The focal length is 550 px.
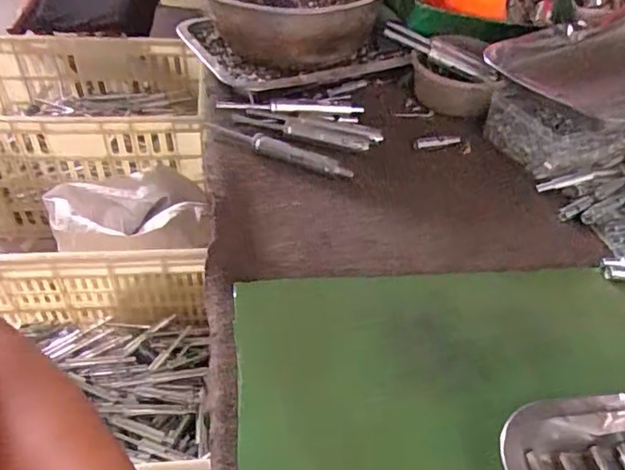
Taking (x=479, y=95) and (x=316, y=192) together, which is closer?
(x=316, y=192)

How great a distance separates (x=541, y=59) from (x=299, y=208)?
12.70 inches

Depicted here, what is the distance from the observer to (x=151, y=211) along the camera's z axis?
100.4cm

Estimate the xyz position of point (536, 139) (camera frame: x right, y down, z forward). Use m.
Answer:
(0.222, -0.092, 0.549)

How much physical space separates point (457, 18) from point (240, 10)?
24.8 centimetres

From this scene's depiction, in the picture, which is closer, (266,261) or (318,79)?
(266,261)

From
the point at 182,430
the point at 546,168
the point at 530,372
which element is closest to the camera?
the point at 530,372

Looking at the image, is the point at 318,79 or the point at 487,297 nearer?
the point at 487,297

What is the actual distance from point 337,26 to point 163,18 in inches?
39.43

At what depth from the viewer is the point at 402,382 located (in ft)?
1.218

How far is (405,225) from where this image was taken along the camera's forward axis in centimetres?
49.1

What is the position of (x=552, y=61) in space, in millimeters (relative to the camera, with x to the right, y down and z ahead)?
(260, -185, 608)

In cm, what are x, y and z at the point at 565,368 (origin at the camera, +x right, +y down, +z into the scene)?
(18.2, 9.7, 38.5)

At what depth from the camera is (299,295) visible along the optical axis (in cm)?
41.3

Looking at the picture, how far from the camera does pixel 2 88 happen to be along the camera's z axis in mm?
1282

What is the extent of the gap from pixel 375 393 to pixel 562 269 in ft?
0.690

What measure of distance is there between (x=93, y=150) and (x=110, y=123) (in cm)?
20.0

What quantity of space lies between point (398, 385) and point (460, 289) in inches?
4.19

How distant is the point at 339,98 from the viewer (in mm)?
637

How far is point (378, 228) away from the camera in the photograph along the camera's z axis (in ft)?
1.588

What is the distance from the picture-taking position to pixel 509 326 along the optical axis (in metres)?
0.411

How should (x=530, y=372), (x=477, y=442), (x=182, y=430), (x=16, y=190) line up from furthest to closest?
(x=16, y=190)
(x=182, y=430)
(x=530, y=372)
(x=477, y=442)

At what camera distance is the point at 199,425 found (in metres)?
0.800
